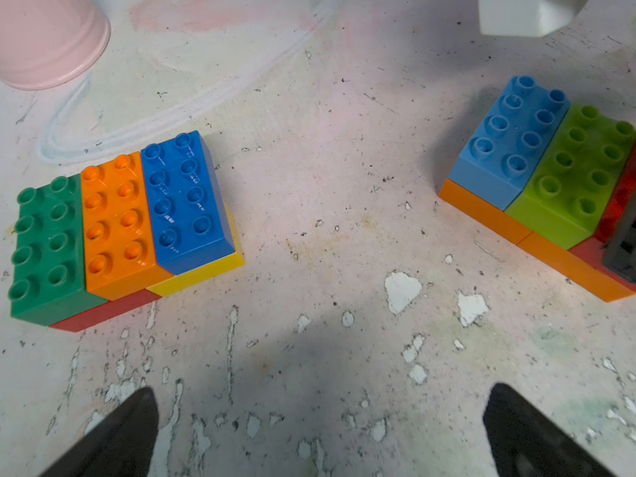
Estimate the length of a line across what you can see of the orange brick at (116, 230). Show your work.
Actual size ~ 6.4 cm
Opposite edges: (99, 165), (132, 292)
Size in the image = sqrt((132 - 99)**2 + (292 - 165)**2) = 131 px
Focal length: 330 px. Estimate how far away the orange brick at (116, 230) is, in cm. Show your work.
Depth = focal length * actual size / size in the image = 330 * 6.4 / 131 = 16.1 cm
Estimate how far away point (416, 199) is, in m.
0.196
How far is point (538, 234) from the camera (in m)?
0.161
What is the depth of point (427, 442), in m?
0.148
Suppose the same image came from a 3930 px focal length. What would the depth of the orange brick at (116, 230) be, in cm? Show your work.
Depth = focal length * actual size / size in the image = 3930 * 6.4 / 131 = 192.0 cm
